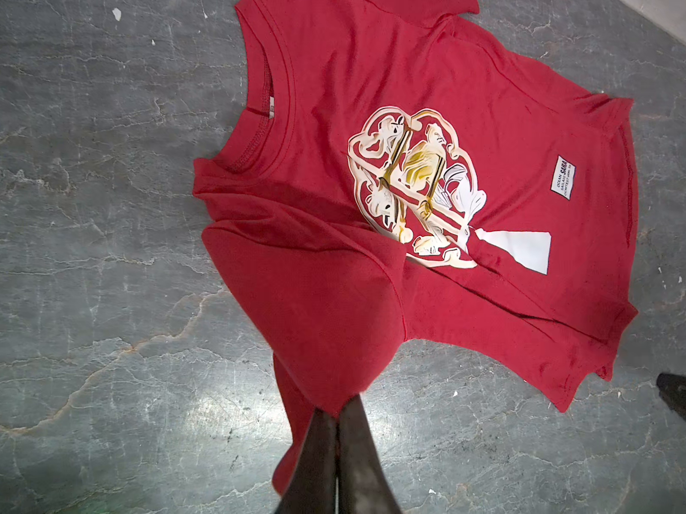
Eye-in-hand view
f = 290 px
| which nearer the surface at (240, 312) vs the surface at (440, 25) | The surface at (240, 312). |
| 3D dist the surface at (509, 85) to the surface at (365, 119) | 21.0 centimeters. |
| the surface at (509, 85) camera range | 36.0 centimeters. |
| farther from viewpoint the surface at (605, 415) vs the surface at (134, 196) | The surface at (605, 415). |
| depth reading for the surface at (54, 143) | 22.2 centimeters. |
